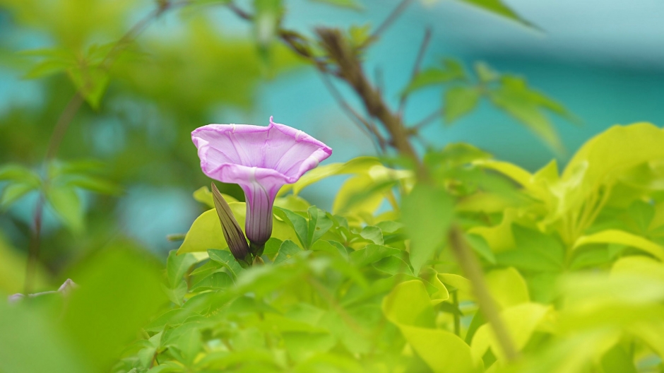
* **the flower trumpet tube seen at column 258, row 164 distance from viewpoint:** 360 mm
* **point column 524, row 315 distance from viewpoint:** 298 mm
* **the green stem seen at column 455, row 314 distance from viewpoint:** 365 mm
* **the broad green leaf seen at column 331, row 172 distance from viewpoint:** 391 mm
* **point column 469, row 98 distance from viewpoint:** 392 mm
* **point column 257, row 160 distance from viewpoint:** 358 mm
